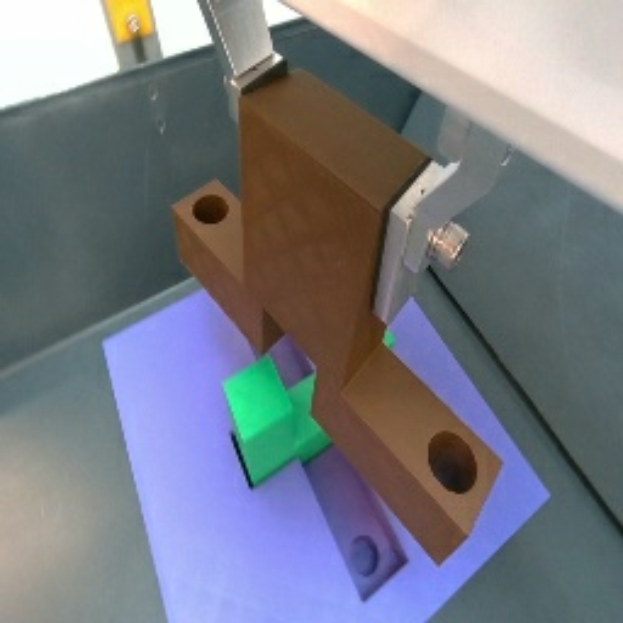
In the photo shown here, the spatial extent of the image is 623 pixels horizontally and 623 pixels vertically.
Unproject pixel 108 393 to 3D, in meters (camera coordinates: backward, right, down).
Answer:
(-0.327, -0.170, 0.053)

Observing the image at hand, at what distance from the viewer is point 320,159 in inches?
4.35

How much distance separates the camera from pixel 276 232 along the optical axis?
13.9 cm

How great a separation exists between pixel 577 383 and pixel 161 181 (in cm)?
37.3

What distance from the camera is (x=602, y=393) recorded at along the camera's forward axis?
29.4 cm

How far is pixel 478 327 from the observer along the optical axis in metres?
0.359

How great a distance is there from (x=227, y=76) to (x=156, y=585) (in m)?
0.255

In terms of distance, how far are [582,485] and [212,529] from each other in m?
0.288

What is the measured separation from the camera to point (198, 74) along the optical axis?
0.316m

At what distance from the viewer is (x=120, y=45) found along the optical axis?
0.324 meters

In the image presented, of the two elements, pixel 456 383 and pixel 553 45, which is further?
pixel 456 383

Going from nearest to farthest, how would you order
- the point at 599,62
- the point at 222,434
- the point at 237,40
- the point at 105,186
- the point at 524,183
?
the point at 599,62, the point at 237,40, the point at 222,434, the point at 105,186, the point at 524,183

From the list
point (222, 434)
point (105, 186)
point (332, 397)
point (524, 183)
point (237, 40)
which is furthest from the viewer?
point (524, 183)

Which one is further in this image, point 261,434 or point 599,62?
point 261,434

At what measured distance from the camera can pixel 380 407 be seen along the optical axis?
0.152 meters

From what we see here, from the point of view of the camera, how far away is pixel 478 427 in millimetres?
264

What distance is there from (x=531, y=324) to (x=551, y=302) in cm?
2.0

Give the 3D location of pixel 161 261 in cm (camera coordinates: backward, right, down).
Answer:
(-36.5, -13.8, -3.6)

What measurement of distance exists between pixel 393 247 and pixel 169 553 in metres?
0.197

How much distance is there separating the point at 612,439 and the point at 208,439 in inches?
11.90

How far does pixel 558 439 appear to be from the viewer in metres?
0.311

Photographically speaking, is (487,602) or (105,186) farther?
(105,186)

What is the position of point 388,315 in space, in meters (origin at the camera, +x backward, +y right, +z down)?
(-0.124, 0.027, 0.001)
